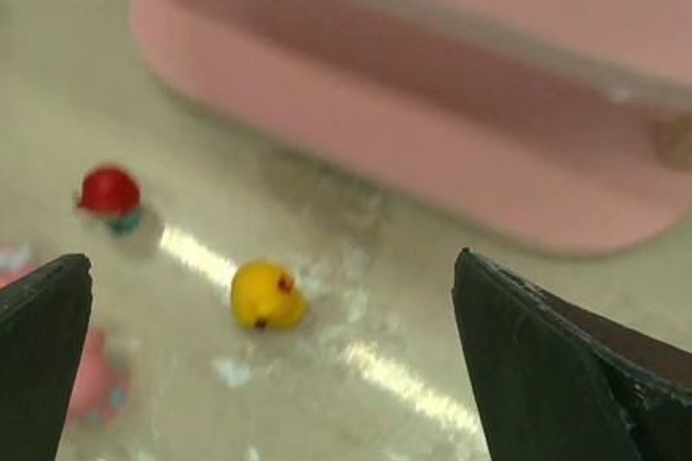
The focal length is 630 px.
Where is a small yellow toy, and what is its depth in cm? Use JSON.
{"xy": [268, 300], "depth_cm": 32.7}
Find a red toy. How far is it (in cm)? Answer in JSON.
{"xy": [109, 197], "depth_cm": 36.7}
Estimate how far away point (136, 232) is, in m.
0.41
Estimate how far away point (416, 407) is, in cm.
35.0
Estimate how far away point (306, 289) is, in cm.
38.3
